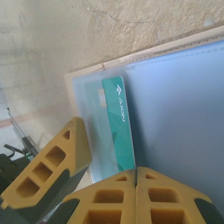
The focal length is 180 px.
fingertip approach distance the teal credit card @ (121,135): 19 mm.
